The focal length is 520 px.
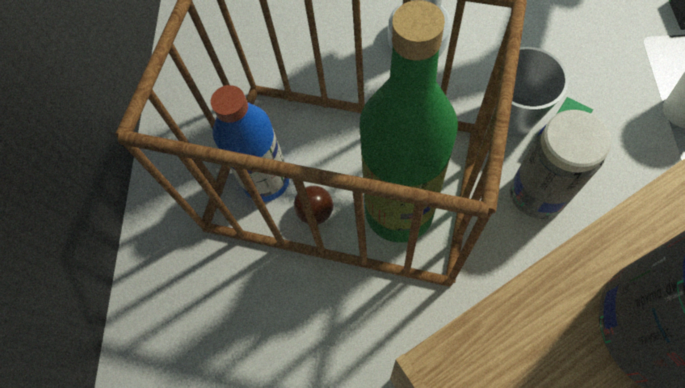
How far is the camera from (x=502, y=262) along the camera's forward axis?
0.549 metres

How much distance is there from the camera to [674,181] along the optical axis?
0.368 m

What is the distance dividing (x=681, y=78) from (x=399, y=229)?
34.7 centimetres

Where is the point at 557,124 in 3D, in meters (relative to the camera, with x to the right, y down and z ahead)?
(0.190, -0.061, 0.462)

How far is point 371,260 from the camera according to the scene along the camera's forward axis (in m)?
0.546

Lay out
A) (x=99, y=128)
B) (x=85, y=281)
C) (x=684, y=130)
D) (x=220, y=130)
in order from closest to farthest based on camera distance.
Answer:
(x=220, y=130)
(x=85, y=281)
(x=99, y=128)
(x=684, y=130)

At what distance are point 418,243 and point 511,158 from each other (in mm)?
149

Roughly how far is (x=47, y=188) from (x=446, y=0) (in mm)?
520

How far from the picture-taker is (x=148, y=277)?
567 mm

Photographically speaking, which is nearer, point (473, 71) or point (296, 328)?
point (296, 328)

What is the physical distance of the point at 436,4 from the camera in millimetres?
588

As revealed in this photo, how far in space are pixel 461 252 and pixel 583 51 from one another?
36.1 centimetres

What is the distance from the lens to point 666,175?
14.59 inches

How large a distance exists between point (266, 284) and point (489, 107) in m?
0.288

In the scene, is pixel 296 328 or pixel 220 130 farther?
pixel 296 328

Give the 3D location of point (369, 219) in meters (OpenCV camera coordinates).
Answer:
(0.029, 0.027, 0.554)

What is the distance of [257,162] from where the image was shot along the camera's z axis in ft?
1.218

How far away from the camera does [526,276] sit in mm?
349

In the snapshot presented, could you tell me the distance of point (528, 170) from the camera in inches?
19.86

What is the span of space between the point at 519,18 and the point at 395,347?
322mm

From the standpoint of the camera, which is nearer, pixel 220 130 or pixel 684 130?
pixel 220 130

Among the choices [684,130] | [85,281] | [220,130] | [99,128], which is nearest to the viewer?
[220,130]

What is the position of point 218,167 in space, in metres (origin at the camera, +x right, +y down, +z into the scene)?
(-0.145, -0.031, 0.614)
